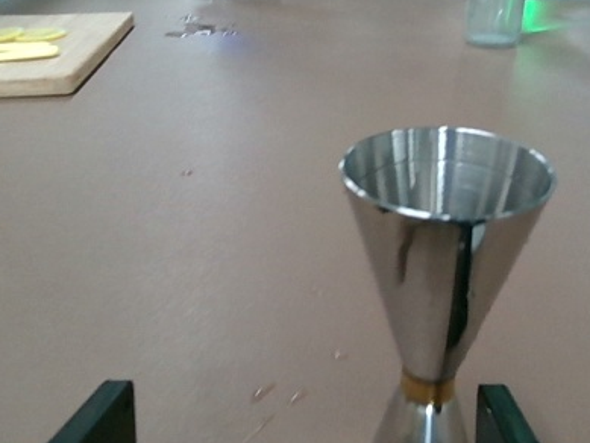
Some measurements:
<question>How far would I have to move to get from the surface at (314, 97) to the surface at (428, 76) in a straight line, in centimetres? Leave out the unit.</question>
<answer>13.7</answer>
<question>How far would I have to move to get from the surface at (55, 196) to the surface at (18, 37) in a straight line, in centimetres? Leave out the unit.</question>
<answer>40.3</answer>
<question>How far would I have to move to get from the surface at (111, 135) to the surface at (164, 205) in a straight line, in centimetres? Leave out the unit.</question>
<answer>13.4</answer>
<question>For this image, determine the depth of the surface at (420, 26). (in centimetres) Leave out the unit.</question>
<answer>82.0</answer>
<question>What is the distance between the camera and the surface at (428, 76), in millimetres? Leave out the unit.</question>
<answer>591</answer>
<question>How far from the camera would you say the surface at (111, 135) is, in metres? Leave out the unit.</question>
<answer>0.462</answer>
